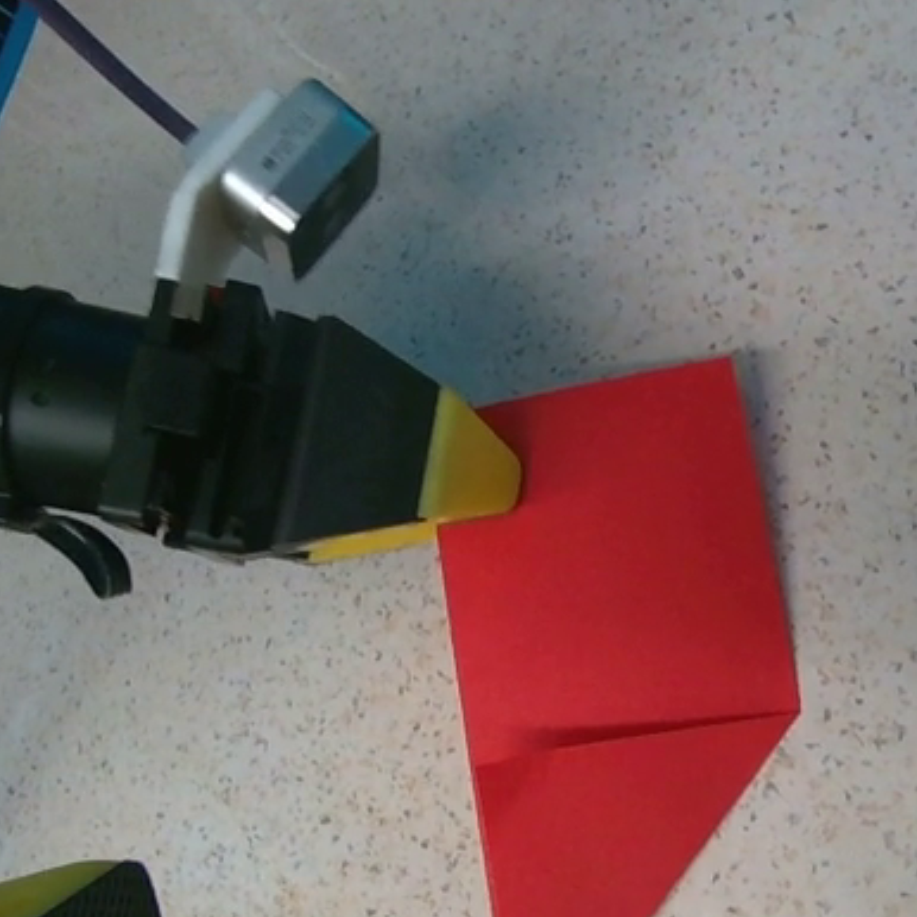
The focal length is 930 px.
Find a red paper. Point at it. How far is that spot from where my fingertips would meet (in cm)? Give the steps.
Where the fingertips would meet: at (606, 908), depth ≈ 9.3 cm
Red paper: at (623, 649), depth ≈ 25.8 cm
Forward = object depth - fingertip depth = 25.8 - 9.3 = 16.5 cm
Right of the fingertips ≈ 0.7 cm
Down from the fingertips ≈ -1.1 cm
Straight-line distance = sqrt(forward^2 + right^2 + down^2) = sqrt(16.5^2 + 0.7^2 + (-1.1)^2) = 16.6 cm
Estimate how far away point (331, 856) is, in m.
0.316
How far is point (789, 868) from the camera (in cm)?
23.7
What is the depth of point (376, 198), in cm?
40.0
